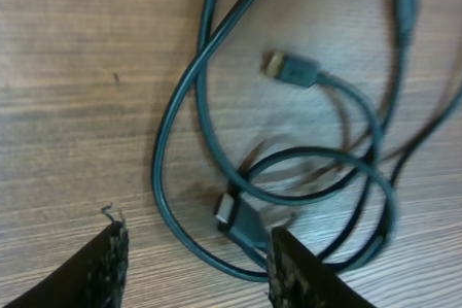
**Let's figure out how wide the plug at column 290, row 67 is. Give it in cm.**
~1.6 centimetres

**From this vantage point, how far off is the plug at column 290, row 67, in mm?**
~174 millimetres

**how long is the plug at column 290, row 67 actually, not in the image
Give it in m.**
~0.031 metres

